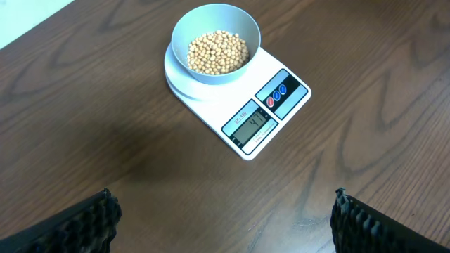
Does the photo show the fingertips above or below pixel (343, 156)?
Below.
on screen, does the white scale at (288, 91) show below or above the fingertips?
Above.
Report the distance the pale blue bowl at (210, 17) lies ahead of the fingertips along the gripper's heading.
About 30.5 cm.
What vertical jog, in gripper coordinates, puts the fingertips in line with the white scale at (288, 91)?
Down 3.4 cm.
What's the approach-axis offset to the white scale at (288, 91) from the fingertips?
About 26.8 cm.
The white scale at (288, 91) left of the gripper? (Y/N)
N.
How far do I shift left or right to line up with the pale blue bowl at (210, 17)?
Left 2.4 cm.
